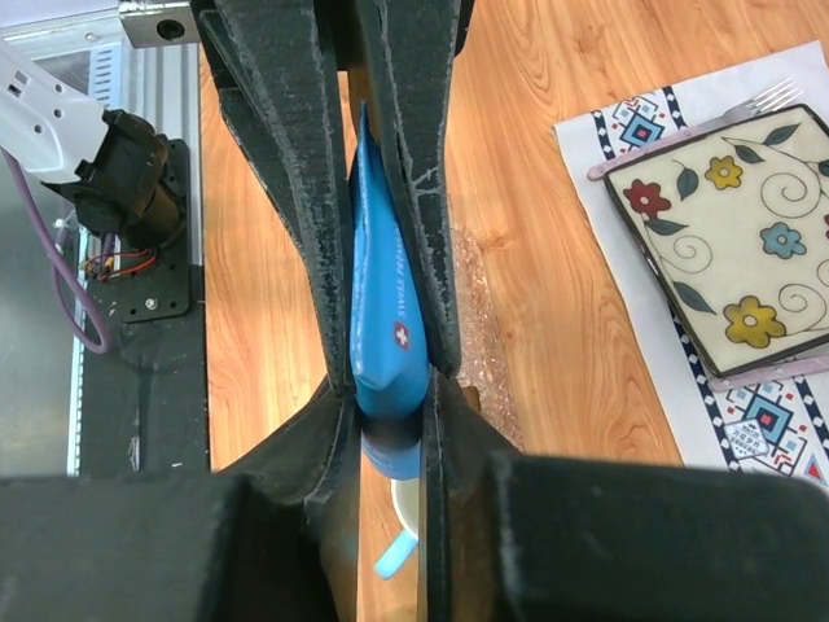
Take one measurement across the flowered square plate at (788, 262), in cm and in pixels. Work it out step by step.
Physical span ≈ 21.4 cm
Edge pixels: (730, 128), (820, 344)
Span in the image = sqrt((820 - 730)^2 + (344 - 128)^2) = 234 px
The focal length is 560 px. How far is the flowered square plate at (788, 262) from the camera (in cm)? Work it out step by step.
Distance = focal length * physical span / span in the image = 560 * 21.4 / 234 = 51.2 cm
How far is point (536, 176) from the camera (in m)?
0.55
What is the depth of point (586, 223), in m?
0.53
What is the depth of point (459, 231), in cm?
53.7
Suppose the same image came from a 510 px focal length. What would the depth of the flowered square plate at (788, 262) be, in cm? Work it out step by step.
Distance = focal length * physical span / span in the image = 510 * 21.4 / 234 = 46.6 cm
